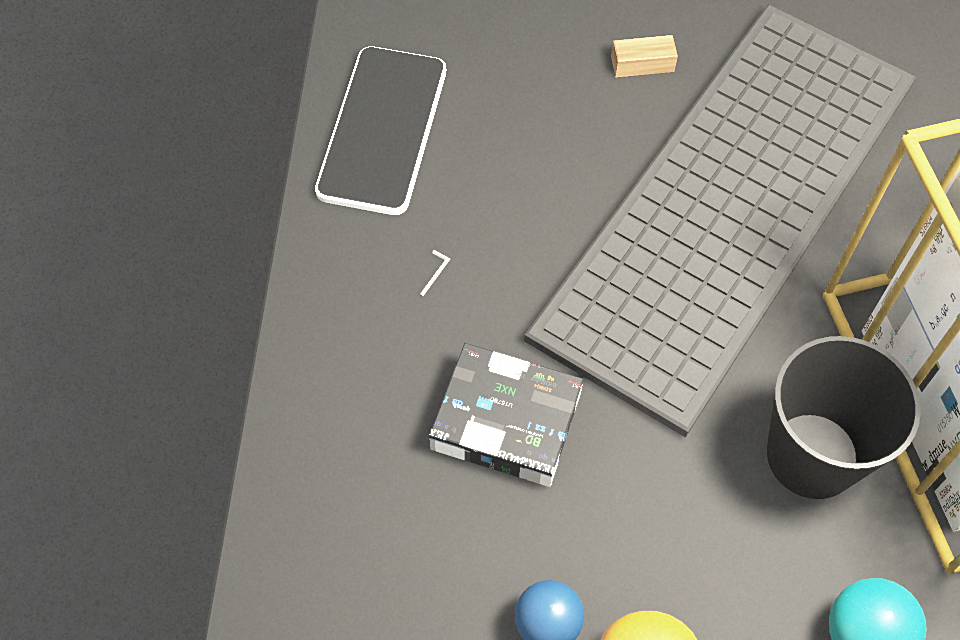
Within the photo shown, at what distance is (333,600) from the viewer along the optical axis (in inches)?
32.29

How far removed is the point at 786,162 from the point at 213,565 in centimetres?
90.0

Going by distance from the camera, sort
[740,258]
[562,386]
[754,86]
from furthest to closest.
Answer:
[754,86] → [740,258] → [562,386]

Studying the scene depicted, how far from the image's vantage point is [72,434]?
63.84 inches

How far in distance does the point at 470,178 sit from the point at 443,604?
32.4 cm

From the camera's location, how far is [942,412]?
32.23 inches

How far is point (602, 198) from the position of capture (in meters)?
0.961

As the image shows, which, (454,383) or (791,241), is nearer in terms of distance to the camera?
(454,383)

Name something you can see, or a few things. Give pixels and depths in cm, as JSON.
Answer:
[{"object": "keyboard", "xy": [720, 219], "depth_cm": 93.4}, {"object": "box", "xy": [506, 414], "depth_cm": 85.1}]

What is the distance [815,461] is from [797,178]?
0.259m

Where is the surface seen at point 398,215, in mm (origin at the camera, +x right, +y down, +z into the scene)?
(-60, -77, 953)

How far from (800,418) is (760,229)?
14.3 centimetres

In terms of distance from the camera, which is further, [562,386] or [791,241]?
[791,241]

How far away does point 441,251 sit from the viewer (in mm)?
939

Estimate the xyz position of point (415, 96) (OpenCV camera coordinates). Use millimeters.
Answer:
(-50, -172, 993)

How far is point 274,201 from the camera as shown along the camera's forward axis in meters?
1.783

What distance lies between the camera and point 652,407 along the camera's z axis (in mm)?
869

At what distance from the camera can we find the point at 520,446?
840mm
